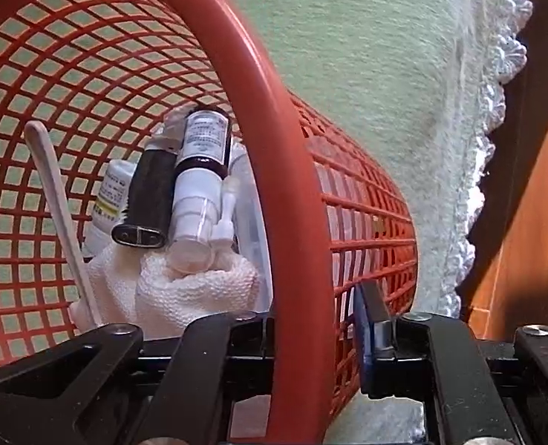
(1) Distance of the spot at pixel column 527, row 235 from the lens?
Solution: 61.0 centimeters.
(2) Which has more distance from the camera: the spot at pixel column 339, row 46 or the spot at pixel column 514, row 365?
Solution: The spot at pixel column 339, row 46.
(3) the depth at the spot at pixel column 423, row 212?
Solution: 37.4 centimeters.
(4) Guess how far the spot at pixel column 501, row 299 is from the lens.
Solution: 62.5 centimeters.
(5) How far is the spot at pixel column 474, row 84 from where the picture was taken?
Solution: 48.6 centimeters.
